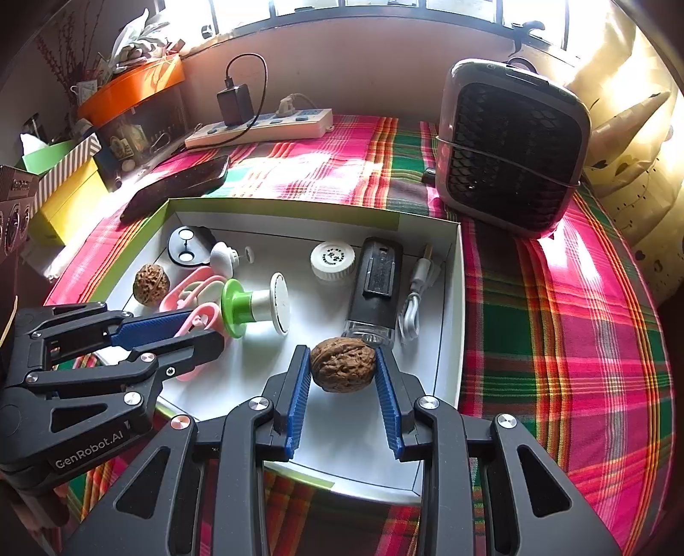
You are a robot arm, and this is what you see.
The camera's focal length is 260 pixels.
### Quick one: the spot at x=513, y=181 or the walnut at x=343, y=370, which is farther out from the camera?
spot at x=513, y=181

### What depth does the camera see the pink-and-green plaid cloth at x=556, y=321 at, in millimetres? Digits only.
135

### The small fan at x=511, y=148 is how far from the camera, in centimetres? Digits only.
13.3

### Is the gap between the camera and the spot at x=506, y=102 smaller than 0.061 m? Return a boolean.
false

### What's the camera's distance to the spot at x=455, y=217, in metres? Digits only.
0.198

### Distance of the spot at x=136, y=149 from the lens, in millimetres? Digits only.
368

